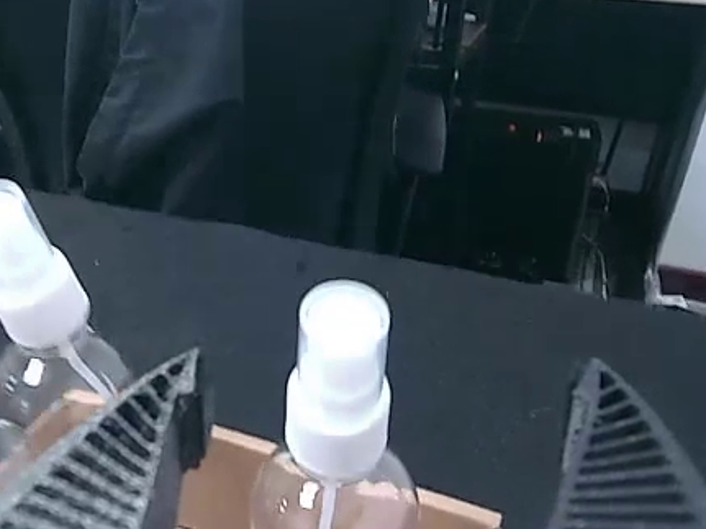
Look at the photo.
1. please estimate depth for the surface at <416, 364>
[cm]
I'd estimate 33.7 cm.
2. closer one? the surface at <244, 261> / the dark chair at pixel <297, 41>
That's the surface at <244, 261>.
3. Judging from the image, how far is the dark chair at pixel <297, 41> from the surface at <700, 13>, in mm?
Close to 1174 mm.
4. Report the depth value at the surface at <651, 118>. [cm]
Maybe 166.2 cm.
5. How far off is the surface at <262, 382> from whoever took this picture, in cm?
Its depth is about 32.1 cm.
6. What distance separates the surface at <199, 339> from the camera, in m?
Depth: 0.341 m.
